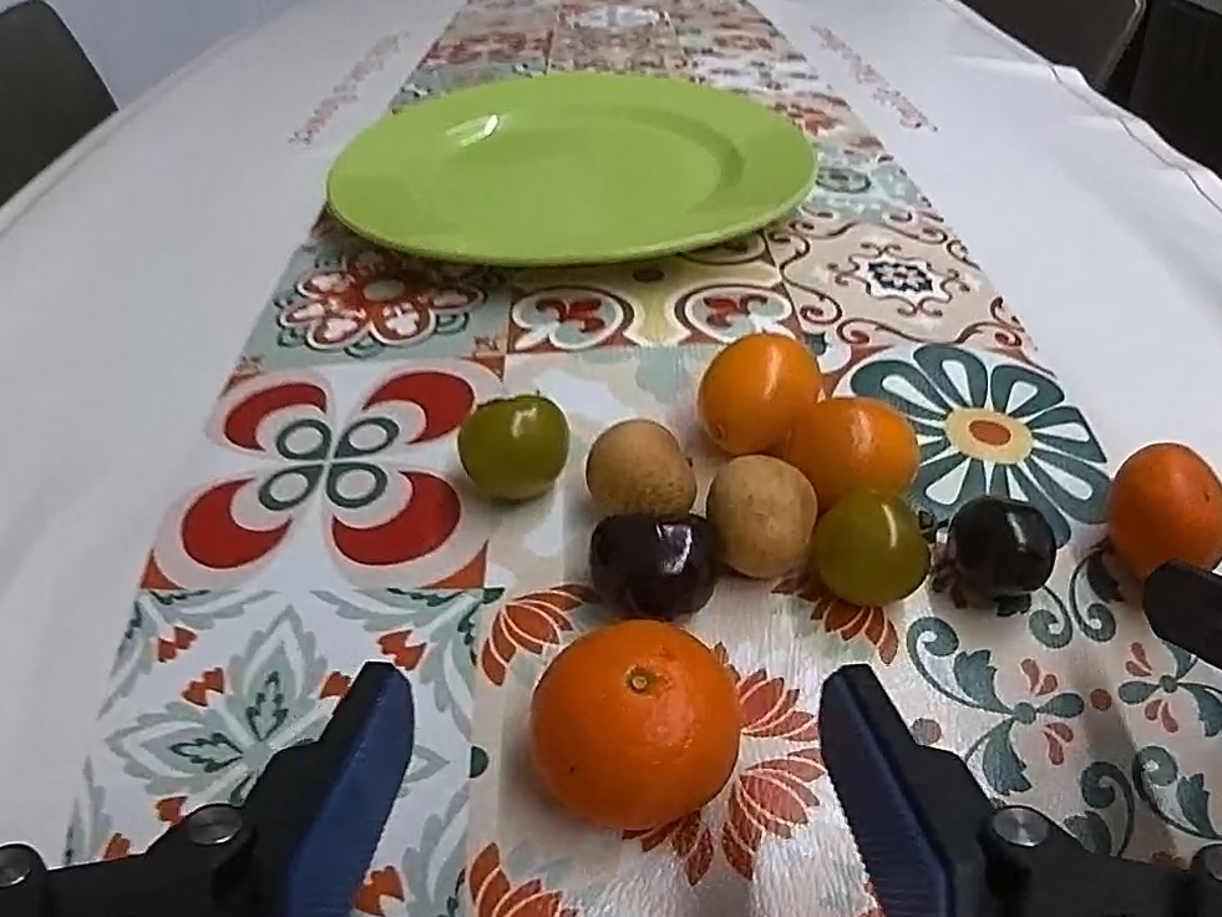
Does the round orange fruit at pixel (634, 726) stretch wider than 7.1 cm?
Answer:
No.
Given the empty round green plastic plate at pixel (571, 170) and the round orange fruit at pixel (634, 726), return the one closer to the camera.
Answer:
round orange fruit
